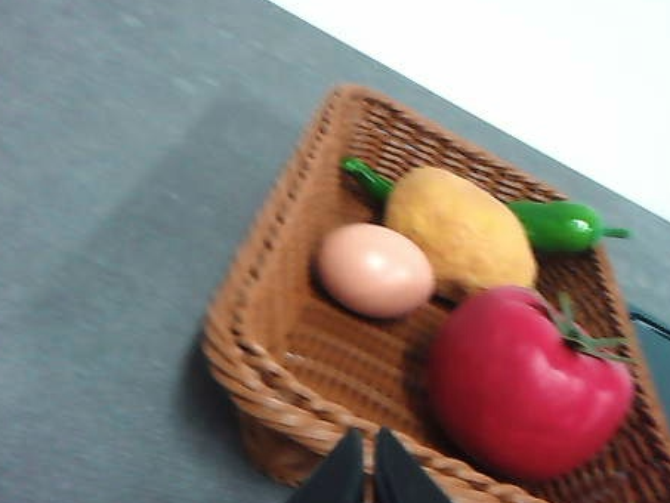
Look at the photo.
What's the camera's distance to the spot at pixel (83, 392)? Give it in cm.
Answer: 24.1
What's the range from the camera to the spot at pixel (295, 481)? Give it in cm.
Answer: 24.2
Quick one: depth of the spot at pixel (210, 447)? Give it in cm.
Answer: 24.6
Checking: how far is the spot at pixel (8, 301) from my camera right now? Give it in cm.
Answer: 25.7
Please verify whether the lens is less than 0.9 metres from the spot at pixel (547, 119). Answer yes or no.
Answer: Yes.
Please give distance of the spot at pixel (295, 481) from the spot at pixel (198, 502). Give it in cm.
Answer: 3.5
